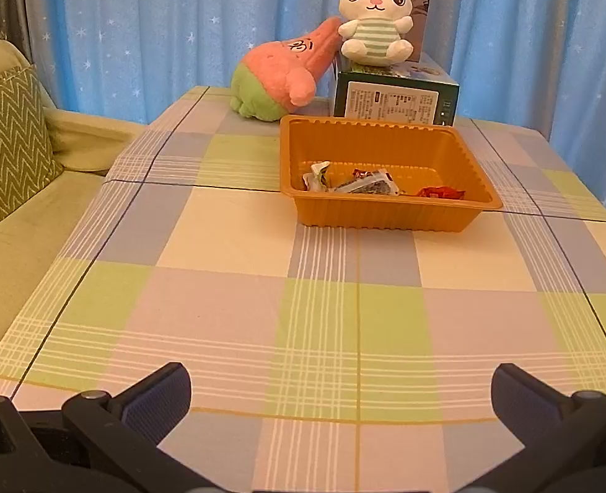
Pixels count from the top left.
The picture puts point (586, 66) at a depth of 87.1 cm.
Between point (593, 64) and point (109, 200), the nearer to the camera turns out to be point (109, 200).
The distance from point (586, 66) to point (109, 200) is 102.2 cm.
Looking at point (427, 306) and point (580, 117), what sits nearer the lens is point (427, 306).
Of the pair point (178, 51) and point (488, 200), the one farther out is point (178, 51).
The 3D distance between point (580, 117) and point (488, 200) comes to 66.0 cm.
